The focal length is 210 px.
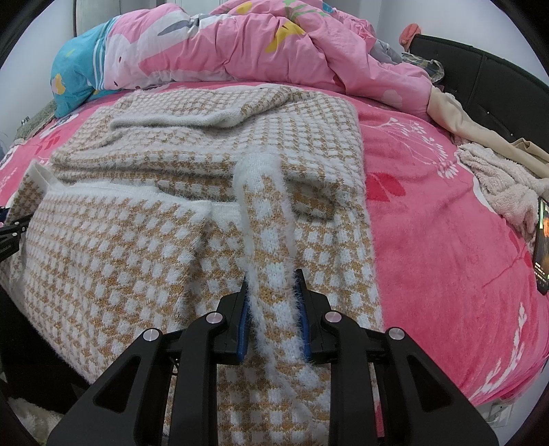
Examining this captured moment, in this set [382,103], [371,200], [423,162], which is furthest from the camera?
[382,103]

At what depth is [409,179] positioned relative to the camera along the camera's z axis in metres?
0.209

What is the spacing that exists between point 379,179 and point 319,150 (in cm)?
7.7

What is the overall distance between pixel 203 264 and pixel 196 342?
0.061 m

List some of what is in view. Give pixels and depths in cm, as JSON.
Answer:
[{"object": "puffy pink quilt", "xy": [257, 48], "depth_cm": 35.3}]

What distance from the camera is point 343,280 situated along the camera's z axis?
117 millimetres

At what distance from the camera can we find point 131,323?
0.297ft

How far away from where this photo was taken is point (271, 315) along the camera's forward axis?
0.277 ft

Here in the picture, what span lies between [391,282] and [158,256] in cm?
15.1

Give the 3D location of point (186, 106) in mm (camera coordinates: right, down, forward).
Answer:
(-104, -146, 212)

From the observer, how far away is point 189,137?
179 mm

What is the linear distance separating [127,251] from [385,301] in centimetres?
16.6

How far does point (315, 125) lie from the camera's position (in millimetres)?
195

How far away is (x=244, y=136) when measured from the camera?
18.3 cm

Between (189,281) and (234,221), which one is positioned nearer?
(189,281)

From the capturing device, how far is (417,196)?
190mm

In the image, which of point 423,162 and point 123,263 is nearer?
point 123,263

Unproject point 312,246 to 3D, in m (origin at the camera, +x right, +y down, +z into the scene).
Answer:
(0.026, 0.013, 0.136)
